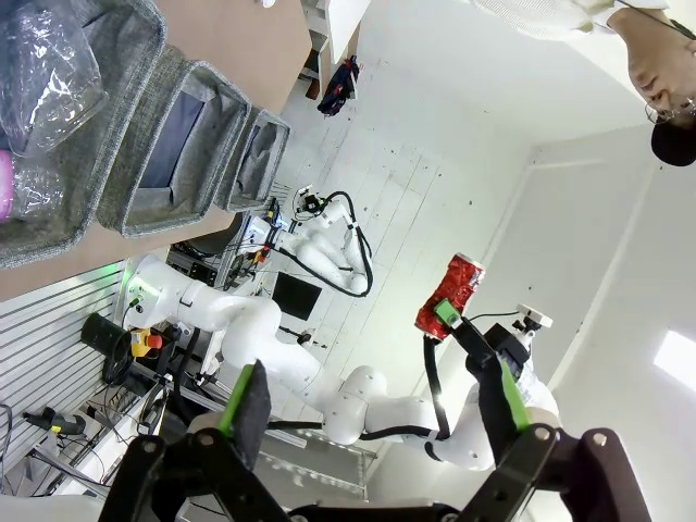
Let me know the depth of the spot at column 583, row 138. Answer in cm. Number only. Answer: 282
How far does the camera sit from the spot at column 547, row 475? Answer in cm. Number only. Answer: 9
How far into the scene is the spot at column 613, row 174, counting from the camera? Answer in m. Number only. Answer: 2.26
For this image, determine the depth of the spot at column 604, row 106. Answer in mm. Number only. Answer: 2154
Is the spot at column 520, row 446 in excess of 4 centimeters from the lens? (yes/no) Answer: yes
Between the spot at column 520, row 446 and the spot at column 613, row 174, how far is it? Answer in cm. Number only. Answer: 288
